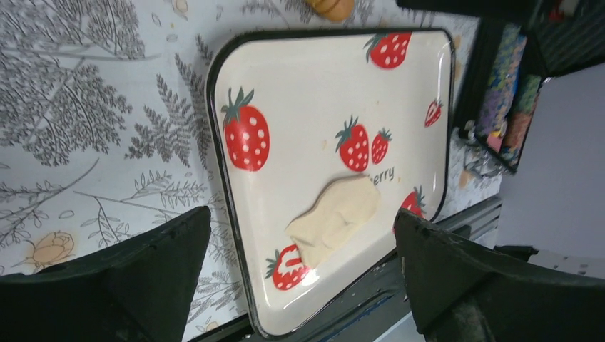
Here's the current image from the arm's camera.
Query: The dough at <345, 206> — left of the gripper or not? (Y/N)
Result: N
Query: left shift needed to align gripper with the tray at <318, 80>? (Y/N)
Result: N
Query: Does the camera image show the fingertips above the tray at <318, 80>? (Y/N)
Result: N.
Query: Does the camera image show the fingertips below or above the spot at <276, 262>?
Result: The fingertips appear above the spot at <276, 262> in the camera image.
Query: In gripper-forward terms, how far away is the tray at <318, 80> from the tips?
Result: Still 0.156m.
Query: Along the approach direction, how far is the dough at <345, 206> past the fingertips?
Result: 0.100m forward.
